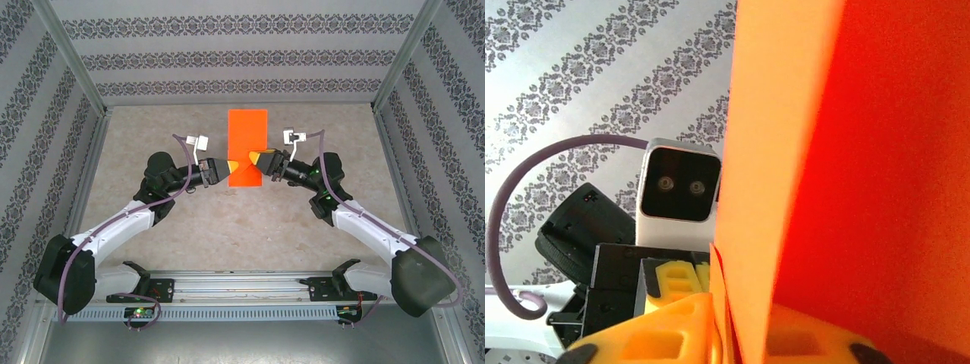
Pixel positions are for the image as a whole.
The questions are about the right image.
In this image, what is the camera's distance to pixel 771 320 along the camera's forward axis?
0.242 feet

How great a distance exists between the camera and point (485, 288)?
0.35m

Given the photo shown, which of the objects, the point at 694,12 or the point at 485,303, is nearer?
the point at 485,303

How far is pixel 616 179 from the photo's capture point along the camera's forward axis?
64.6 cm

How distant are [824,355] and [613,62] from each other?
71.8 centimetres

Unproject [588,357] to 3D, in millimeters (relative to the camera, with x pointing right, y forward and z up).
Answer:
(-26, 59, -32)

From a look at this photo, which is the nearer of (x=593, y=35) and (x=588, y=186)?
(x=588, y=186)

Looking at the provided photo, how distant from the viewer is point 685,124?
2.332ft

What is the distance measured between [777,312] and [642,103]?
666mm

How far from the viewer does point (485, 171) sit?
0.64m

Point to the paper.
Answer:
(874, 148)

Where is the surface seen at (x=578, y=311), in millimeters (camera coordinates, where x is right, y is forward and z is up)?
(-137, 299, -119)

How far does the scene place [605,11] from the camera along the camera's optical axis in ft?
2.21

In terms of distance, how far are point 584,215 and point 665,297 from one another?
0.14m

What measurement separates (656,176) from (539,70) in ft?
2.03

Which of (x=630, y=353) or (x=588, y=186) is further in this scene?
(x=588, y=186)

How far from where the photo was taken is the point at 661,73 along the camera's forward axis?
69.3 centimetres

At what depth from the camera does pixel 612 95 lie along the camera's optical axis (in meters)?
0.67
